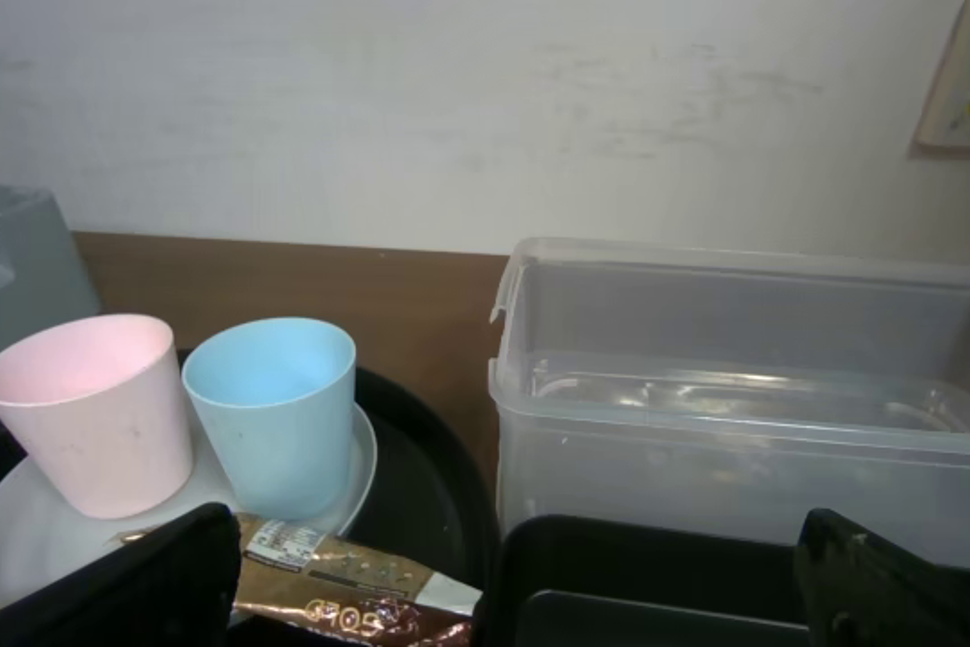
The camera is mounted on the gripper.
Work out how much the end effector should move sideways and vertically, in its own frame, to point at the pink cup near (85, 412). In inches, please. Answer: Left: 7.2in, down: 2.6in.
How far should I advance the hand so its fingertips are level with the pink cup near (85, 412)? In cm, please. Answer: 13.4cm.
